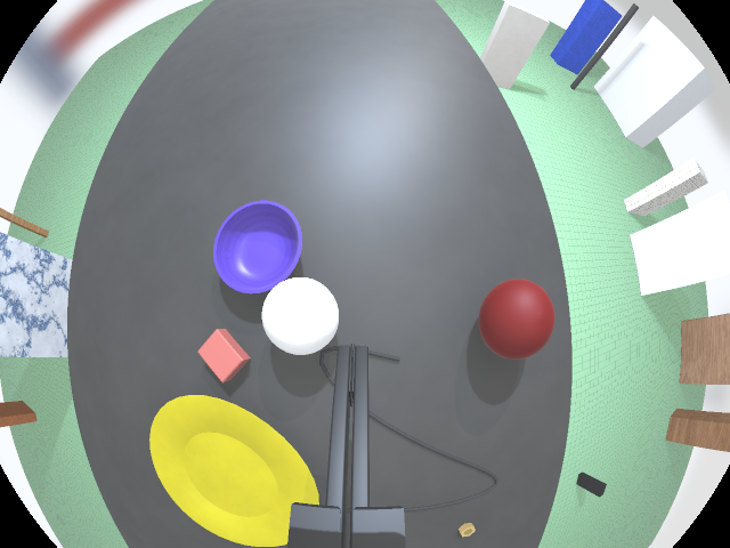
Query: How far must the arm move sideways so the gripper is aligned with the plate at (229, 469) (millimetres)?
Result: 123 millimetres to the left
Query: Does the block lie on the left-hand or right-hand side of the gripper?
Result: Left
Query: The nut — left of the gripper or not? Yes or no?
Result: No
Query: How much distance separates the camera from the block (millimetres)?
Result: 181 millimetres
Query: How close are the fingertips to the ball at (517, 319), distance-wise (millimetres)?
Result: 117 millimetres
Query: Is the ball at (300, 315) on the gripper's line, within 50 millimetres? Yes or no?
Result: Yes
